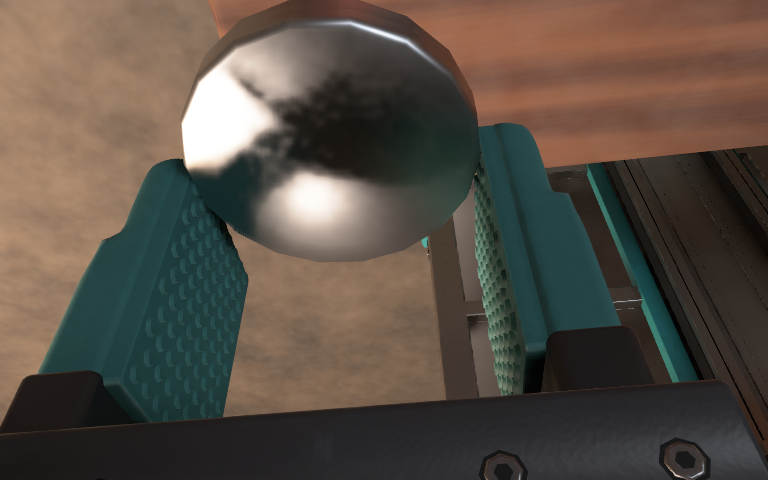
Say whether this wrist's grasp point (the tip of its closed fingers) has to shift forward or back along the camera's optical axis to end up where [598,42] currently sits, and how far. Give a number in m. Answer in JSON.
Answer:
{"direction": "forward", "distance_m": 0.294}

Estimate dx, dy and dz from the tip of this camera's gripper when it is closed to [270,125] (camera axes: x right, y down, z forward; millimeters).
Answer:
(-12, -13, -30)

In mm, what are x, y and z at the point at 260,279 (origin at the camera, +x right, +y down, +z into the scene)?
(-346, 111, 1675)

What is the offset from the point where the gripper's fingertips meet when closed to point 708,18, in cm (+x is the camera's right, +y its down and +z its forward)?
(23.2, -14.7, 28.3)

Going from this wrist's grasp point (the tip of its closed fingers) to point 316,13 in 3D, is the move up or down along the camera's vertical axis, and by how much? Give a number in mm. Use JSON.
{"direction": "up", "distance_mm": 29}

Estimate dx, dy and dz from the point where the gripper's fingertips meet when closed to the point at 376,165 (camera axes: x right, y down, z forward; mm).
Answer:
(6, -7, -25)

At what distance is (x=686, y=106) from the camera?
46.4 centimetres

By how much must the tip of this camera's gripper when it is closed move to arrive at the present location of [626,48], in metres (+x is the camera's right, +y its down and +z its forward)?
(0.181, -0.131, 0.298)

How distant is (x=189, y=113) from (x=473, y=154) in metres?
0.051

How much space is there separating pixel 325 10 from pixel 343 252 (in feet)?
0.163

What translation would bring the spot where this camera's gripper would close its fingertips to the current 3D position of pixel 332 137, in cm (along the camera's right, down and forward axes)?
(-0.1, -1.1, -2.9)

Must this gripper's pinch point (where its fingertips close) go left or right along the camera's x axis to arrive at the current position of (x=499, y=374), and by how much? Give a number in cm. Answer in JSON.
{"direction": "right", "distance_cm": 2.9}

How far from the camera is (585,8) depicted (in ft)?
1.337

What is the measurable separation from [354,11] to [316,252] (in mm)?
50

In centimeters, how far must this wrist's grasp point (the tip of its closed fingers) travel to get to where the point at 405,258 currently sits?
149.7

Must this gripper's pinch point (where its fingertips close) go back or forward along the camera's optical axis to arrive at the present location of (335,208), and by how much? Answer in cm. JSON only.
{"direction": "back", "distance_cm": 1.8}

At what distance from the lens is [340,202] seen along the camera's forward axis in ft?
0.367

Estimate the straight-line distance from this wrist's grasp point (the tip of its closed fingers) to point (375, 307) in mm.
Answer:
1654

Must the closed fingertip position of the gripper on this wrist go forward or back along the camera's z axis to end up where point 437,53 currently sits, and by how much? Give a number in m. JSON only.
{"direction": "back", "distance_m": 0.031}

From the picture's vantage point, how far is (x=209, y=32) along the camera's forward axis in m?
1.165
